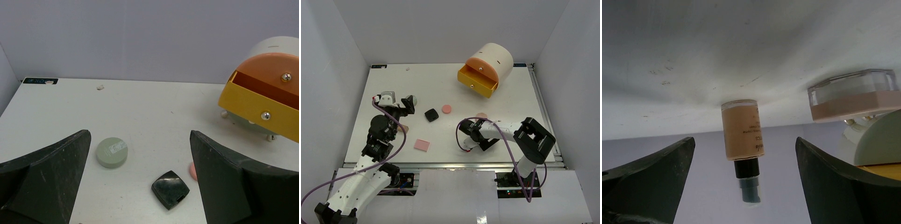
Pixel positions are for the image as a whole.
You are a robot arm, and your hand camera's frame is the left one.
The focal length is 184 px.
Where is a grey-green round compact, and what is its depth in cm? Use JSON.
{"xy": [112, 152], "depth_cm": 44.3}
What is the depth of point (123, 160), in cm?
43.8
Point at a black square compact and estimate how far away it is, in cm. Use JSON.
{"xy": [170, 189], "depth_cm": 40.3}
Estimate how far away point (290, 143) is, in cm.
56.4
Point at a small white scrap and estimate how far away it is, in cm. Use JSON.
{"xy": [100, 87], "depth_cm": 65.3}
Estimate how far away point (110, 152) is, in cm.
44.1
